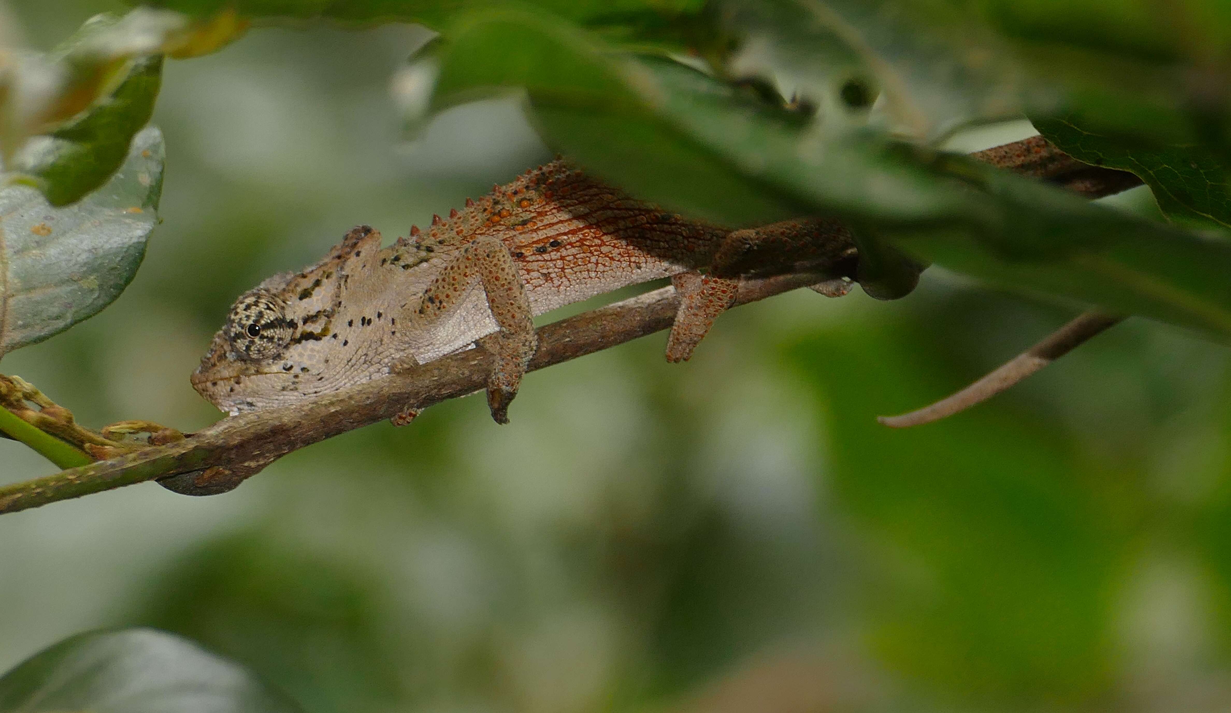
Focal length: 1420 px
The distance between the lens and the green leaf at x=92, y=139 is 5.0in.
